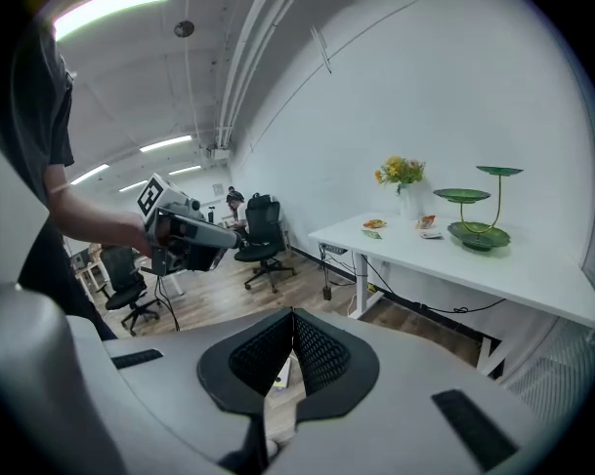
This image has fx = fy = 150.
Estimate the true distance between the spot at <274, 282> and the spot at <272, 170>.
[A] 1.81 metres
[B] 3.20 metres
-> A
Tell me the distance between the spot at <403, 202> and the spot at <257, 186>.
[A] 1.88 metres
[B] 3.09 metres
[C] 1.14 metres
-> B
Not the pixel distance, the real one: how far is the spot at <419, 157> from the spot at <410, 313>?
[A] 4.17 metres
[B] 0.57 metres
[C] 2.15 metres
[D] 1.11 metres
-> D
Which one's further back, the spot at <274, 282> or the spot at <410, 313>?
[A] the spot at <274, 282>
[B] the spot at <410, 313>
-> A
